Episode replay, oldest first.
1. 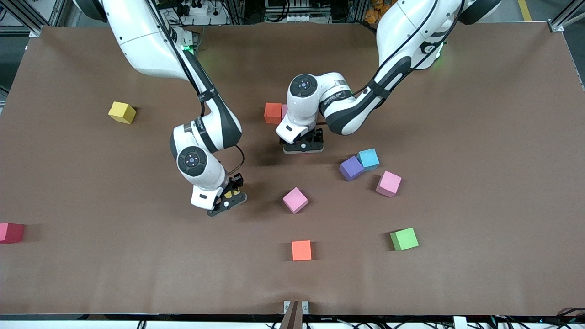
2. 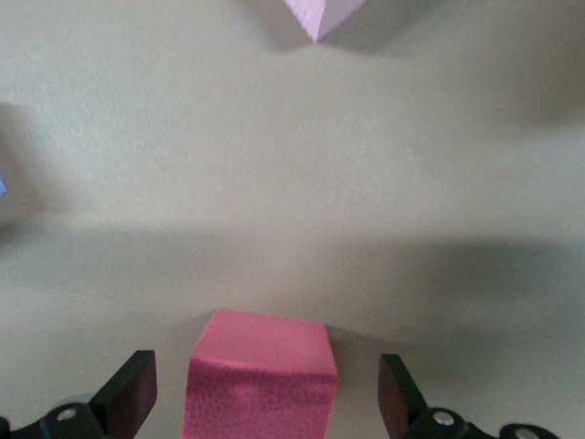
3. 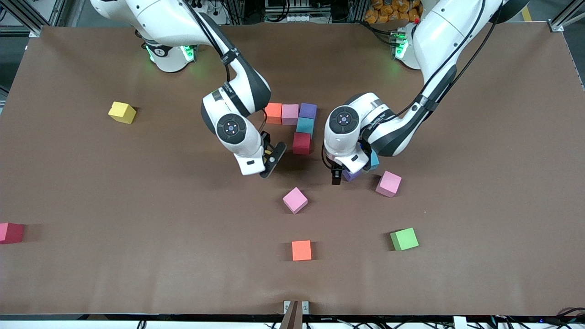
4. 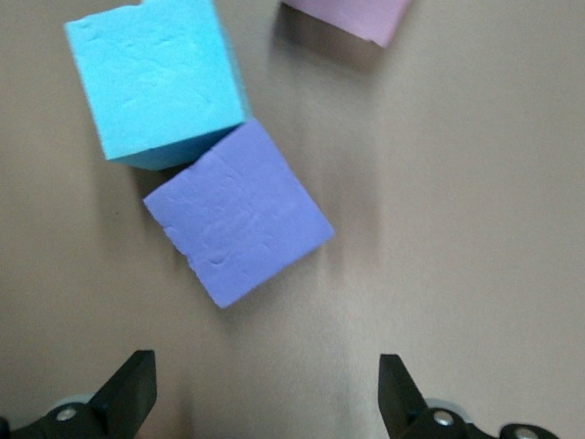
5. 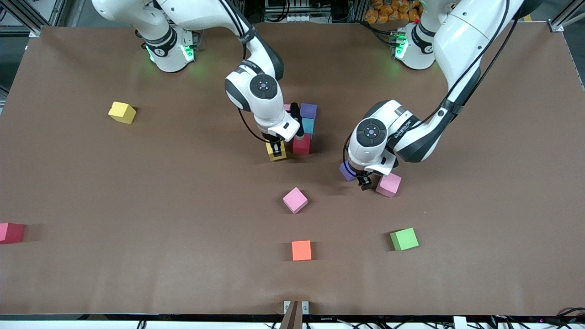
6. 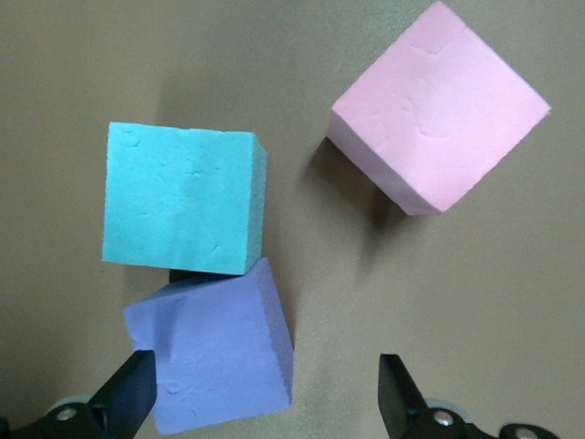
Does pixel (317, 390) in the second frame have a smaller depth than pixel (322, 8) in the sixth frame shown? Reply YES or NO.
YES

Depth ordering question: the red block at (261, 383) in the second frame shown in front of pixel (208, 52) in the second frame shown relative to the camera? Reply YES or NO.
YES

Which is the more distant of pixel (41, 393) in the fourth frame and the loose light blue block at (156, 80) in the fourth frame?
Pixel (41, 393) in the fourth frame

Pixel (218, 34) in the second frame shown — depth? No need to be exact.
8 inches

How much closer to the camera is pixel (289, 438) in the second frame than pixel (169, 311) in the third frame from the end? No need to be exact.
3 inches

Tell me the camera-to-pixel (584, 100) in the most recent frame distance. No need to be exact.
8 inches

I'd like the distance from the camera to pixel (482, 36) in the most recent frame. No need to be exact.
8 inches

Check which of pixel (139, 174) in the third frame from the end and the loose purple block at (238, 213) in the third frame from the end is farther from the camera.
Pixel (139, 174) in the third frame from the end

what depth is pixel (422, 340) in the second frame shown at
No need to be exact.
8 inches

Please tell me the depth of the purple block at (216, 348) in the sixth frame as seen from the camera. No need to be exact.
6 inches

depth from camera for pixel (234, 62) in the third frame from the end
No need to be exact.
8 inches

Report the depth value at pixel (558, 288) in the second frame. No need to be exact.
8 inches

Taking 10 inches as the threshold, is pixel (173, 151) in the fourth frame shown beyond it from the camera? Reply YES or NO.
NO

